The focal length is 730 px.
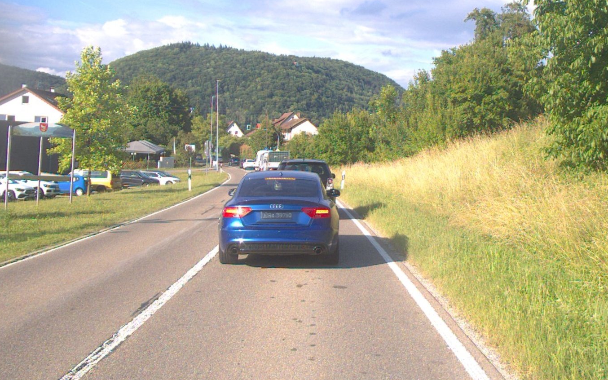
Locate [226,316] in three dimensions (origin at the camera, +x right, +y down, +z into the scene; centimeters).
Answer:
(-78, 121, 742)

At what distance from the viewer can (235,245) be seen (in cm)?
1026

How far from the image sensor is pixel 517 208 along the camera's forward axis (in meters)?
13.8

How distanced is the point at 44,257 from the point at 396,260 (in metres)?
5.66

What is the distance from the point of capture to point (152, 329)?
691cm

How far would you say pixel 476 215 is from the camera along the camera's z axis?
581 inches

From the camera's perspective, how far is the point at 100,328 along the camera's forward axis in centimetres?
680

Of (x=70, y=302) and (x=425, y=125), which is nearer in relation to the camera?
(x=70, y=302)

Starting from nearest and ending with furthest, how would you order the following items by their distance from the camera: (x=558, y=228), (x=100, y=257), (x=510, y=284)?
(x=510, y=284)
(x=558, y=228)
(x=100, y=257)

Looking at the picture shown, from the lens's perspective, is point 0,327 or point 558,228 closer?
point 0,327

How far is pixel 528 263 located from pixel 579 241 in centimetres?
102

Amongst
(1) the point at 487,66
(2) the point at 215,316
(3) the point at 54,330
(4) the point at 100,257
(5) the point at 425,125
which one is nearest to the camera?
(3) the point at 54,330

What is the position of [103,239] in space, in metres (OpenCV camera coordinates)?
(-3.96, 0.92, 14.73)

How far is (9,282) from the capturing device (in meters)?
9.60

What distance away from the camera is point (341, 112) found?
79.4m

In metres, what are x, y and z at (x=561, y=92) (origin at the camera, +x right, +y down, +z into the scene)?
(5.83, -2.11, 16.00)

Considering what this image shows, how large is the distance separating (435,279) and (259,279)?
2.35 metres

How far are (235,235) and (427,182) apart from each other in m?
12.6

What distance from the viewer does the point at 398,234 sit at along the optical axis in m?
14.4

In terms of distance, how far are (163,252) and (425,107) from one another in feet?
111

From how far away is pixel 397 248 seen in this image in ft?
44.3

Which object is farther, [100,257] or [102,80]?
[102,80]

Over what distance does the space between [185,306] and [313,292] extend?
1576 mm
